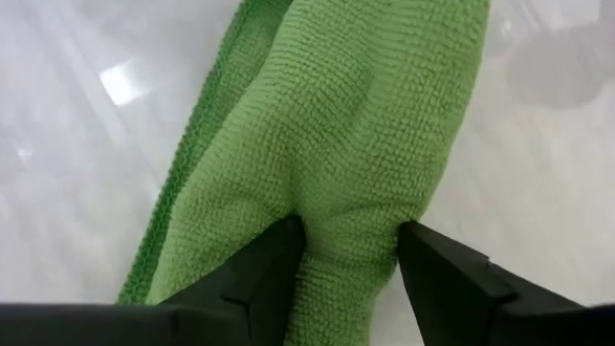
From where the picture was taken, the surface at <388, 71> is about 9.5cm away.
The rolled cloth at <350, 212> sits 9.7cm from the camera.
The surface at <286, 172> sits 10.0cm from the camera.
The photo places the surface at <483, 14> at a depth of 9.4cm.
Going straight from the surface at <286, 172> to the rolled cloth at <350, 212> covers 2.2cm.
